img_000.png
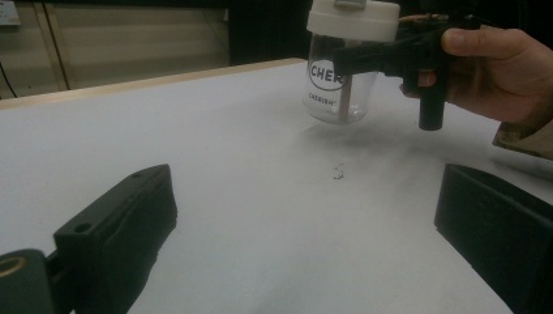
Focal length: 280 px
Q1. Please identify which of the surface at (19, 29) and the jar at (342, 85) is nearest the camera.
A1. The jar at (342, 85).

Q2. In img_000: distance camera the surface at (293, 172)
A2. 26.5 cm.

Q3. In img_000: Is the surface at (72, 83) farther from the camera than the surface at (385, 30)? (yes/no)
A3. Yes.

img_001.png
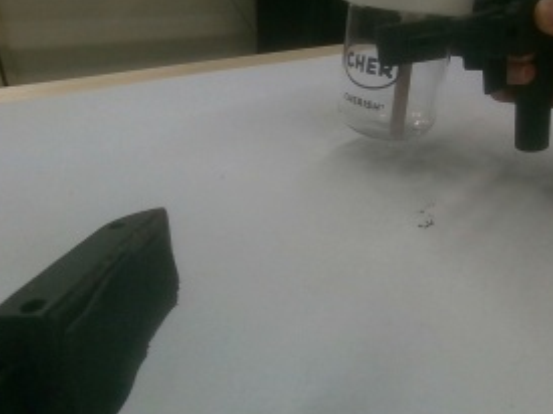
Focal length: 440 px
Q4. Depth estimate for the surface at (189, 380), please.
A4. 16.7 cm.

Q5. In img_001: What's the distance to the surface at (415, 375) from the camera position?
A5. 16.8 cm.

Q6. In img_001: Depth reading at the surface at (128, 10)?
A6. 156.1 cm.

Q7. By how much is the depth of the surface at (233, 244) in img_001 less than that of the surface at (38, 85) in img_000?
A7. 98.2 cm.

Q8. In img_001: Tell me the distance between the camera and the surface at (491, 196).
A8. 28.7 cm.

